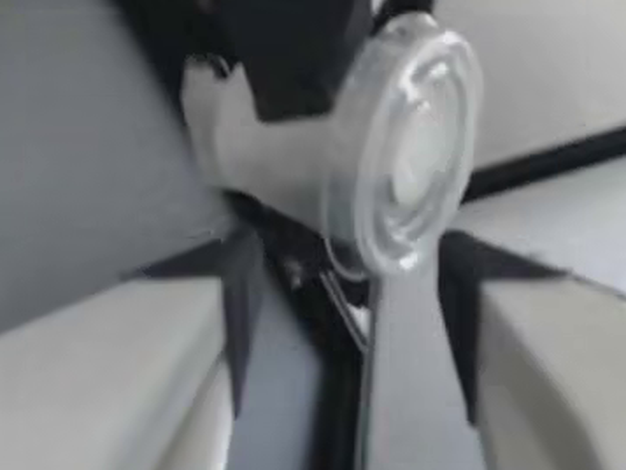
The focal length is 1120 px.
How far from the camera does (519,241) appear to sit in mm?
741

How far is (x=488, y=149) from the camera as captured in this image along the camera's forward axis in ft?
2.59

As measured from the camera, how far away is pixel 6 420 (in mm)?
71

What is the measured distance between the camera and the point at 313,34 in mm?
142
